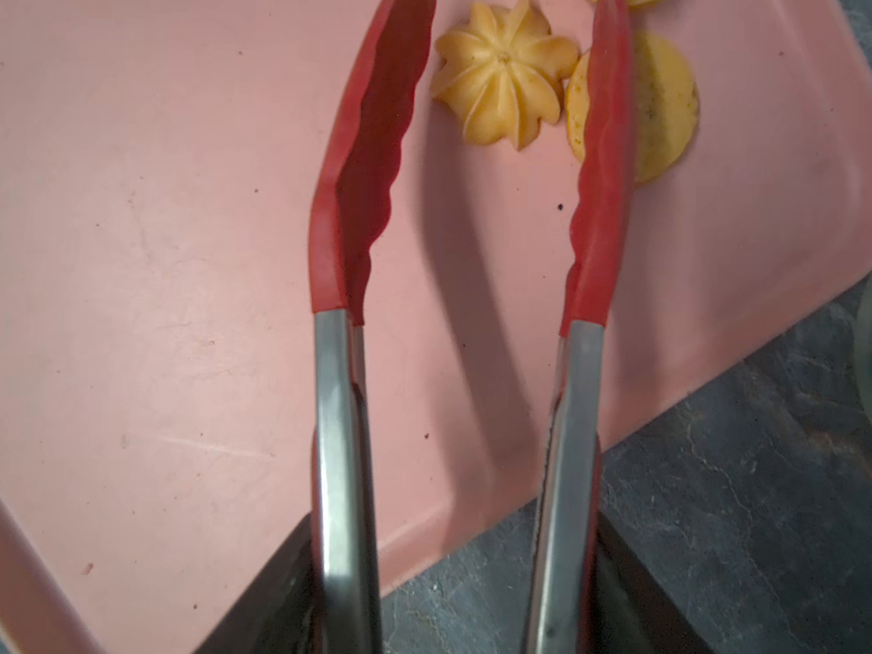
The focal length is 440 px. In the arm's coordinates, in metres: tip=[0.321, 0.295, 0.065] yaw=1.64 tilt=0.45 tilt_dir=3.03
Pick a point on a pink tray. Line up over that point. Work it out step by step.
Pink tray: at (108, 186)
Going straight down, the gripper lands at: (444, 458)
Offset right in the image ~ -0.105 m
Offset up in the image ~ 0.080 m
Image right, in the arm's axes = (cos(yaw), sin(yaw)) = (cos(1.64), sin(1.64)) = (-0.069, 0.998)
Image up, in the arm's axes = (-sin(yaw), cos(yaw)) = (-0.998, -0.069)
Move = offset right * image right + offset up * image up = -0.105 * (-0.069, 0.998) + 0.080 * (-0.998, -0.069) = (-0.073, -0.110) m
Goal = tip + move = (0.321, 0.295) + (-0.073, -0.110) = (0.248, 0.185) m
Length of the move = sqrt((-0.073)**2 + (-0.110)**2) = 0.132 m
Already lined up (within 0.02 m)? 0.132 >= 0.02, so no
